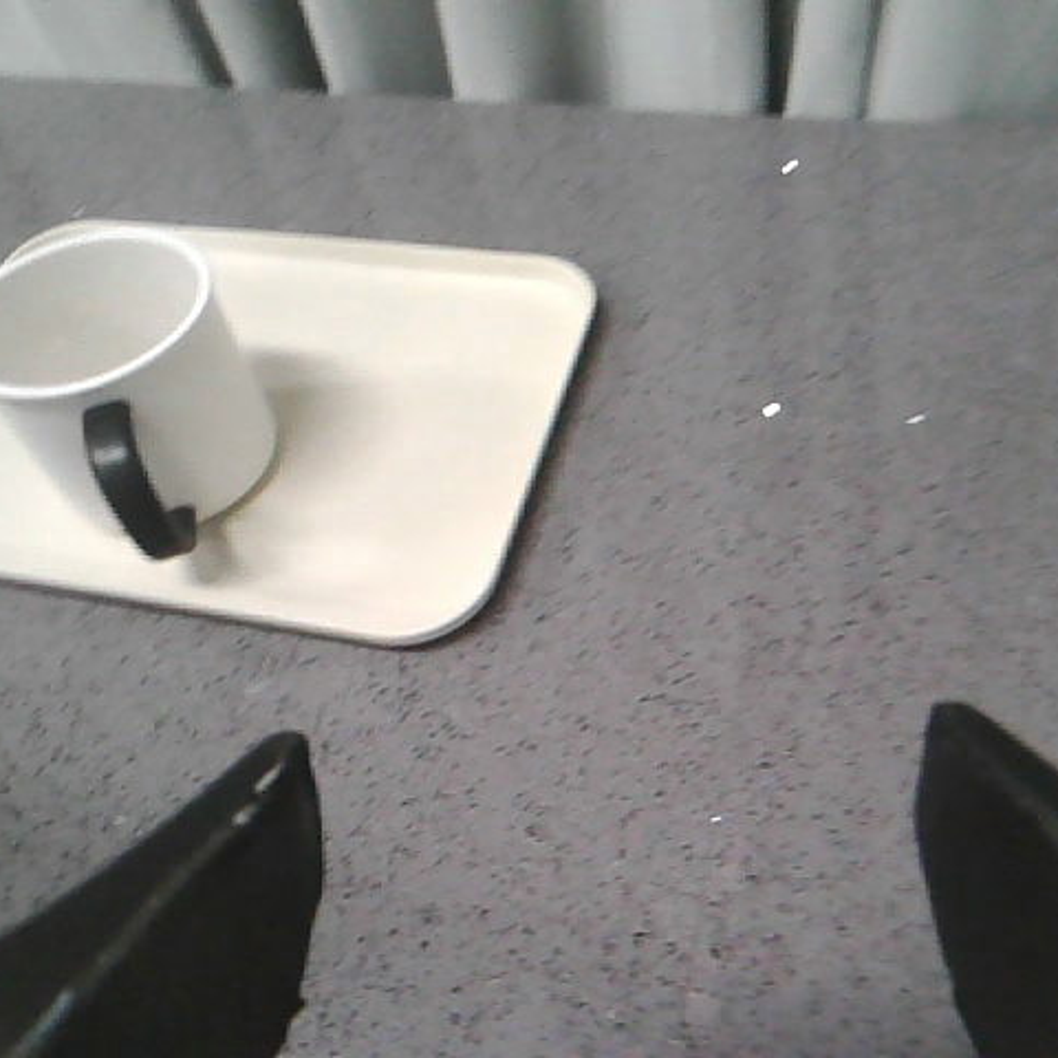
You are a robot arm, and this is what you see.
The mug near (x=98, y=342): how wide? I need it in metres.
0.118 metres
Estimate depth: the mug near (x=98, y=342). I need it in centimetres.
44.2 centimetres
